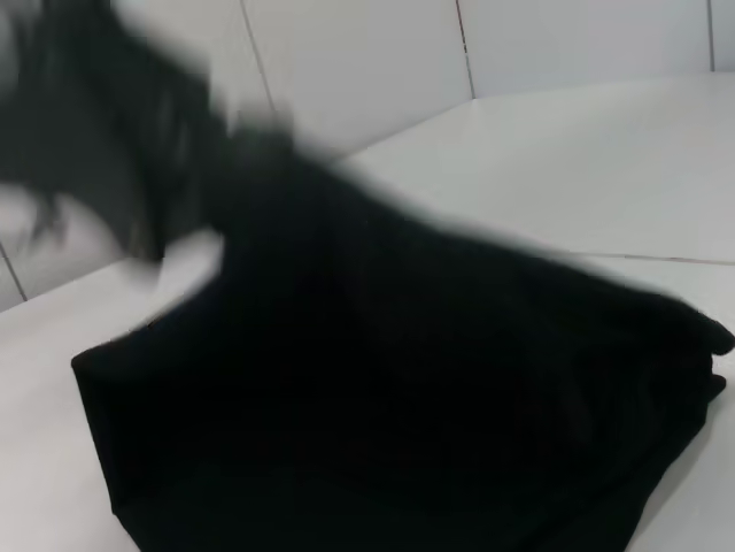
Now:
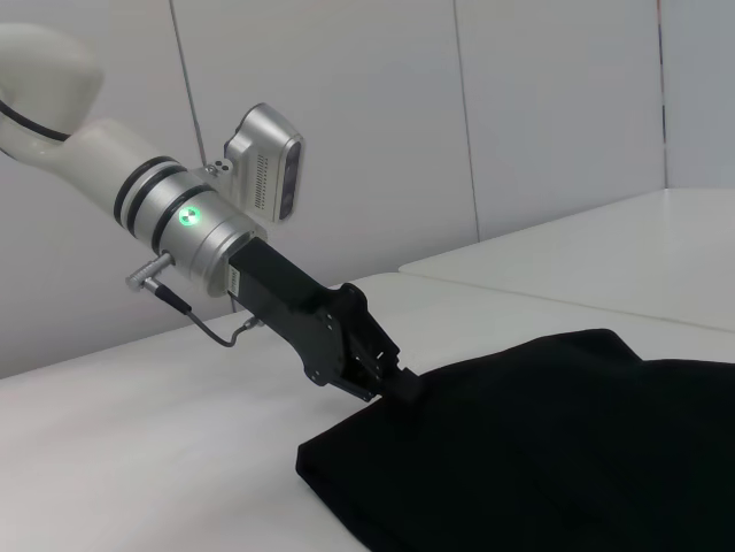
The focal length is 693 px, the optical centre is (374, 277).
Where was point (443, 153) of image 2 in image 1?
[238, 90]
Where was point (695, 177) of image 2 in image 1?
[497, 85]
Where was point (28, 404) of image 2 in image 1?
out of view
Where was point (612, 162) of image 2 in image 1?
[417, 79]
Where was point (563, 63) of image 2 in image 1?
out of view
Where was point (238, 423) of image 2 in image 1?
[2, 444]
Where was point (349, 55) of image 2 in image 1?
out of view
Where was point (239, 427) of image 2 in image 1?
[2, 448]
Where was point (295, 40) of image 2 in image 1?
out of view
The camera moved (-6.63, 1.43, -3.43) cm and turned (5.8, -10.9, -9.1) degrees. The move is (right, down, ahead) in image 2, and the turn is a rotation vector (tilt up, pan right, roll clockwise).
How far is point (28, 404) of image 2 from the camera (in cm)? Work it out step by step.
In image 1: out of view, so can't triangulate
Estimated depth ≈ 61.7 cm
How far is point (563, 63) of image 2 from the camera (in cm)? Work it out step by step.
In image 1: out of view, so can't triangulate
Estimated depth ≈ 107.1 cm
